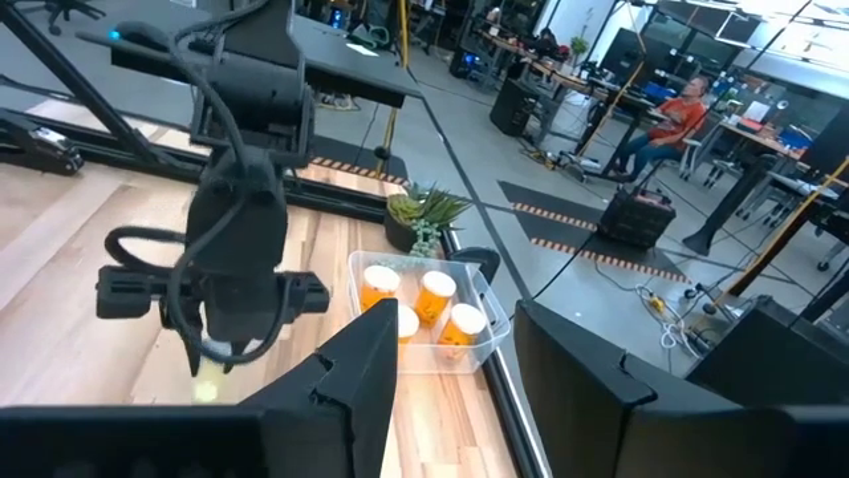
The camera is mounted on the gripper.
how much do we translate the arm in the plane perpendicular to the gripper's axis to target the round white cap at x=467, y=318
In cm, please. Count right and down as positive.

(4.7, 22.4)

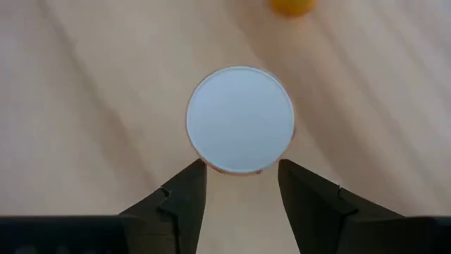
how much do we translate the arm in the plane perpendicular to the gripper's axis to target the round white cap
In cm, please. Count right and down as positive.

(-0.3, -2.8)

